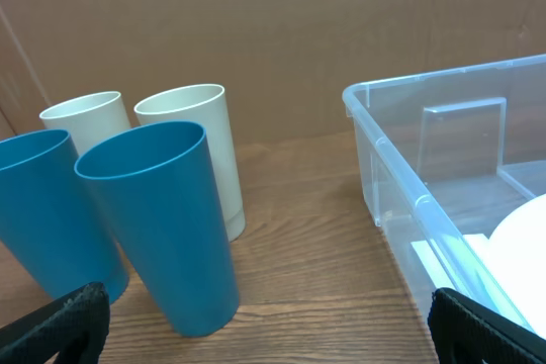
- how much left or right till im lined up with the container @ [476, 131]
Use centimetres. Round it.
= 25 to the right
- What's the remaining forward stroke to the container @ [476, 131] in centimetres? Round it.
= 31
